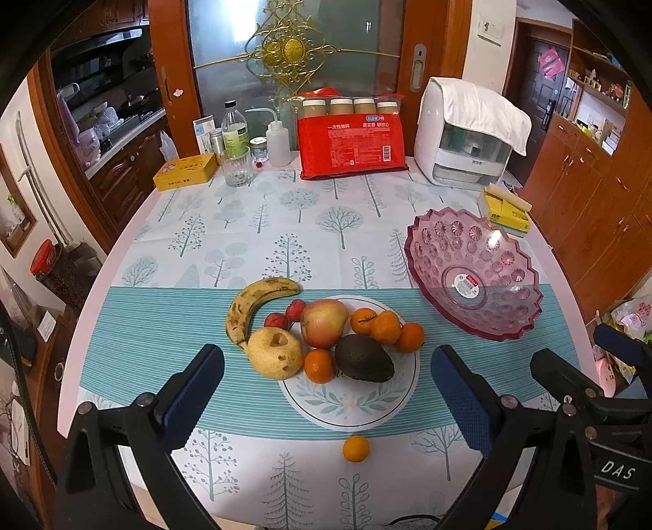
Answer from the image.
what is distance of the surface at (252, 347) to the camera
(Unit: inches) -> 11.3 in.
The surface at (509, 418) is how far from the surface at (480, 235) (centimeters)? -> 47.2 cm.
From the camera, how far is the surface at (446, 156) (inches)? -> 20.3 in.
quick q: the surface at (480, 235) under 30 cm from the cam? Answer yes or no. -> No.
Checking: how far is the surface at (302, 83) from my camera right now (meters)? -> 0.558 m.
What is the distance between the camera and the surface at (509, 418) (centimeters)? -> 5.4 cm.
